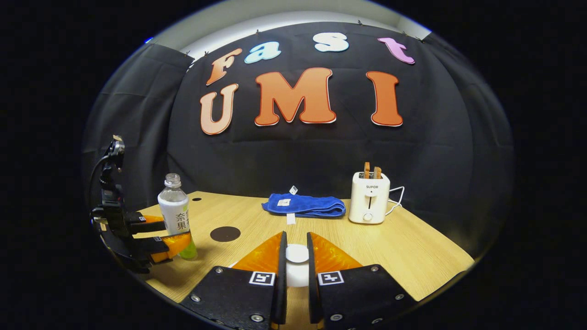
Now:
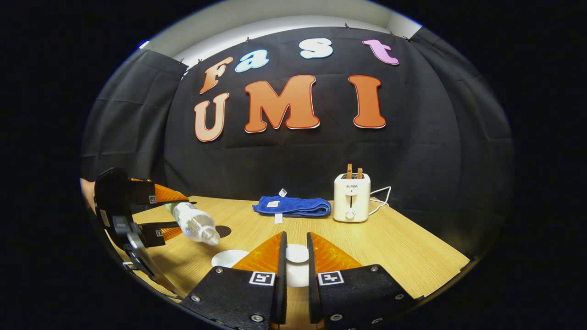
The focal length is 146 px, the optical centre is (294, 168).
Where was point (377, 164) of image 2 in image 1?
[393, 164]
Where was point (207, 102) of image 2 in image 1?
[214, 94]
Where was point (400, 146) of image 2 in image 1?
[415, 146]
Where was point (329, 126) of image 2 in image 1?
[346, 122]
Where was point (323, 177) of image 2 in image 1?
[338, 175]
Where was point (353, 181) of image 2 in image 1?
[372, 181]
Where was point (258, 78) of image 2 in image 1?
[270, 69]
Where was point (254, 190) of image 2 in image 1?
[263, 187]
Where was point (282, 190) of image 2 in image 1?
[293, 188]
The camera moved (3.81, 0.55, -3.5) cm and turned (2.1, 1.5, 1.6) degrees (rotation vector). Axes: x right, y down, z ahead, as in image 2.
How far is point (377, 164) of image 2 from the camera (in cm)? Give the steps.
In image 1: (393, 164)
Lens distortion: too large to triangulate
Depth by eye ≈ 54.1 cm
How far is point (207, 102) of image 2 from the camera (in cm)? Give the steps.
In image 1: (214, 94)
Lens distortion: too large to triangulate
Depth by eye ≈ 68.1 cm
